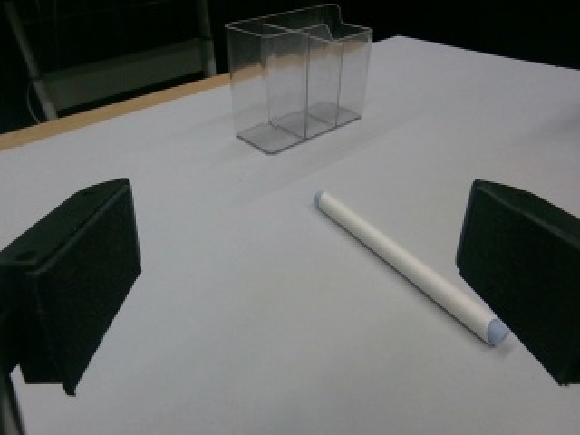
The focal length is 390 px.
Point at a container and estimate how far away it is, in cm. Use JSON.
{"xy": [298, 51], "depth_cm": 32.2}
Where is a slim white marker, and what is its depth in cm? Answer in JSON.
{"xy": [463, 307], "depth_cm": 20.1}
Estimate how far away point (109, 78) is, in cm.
171.4
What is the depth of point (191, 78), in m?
1.971
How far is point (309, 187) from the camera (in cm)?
31.4
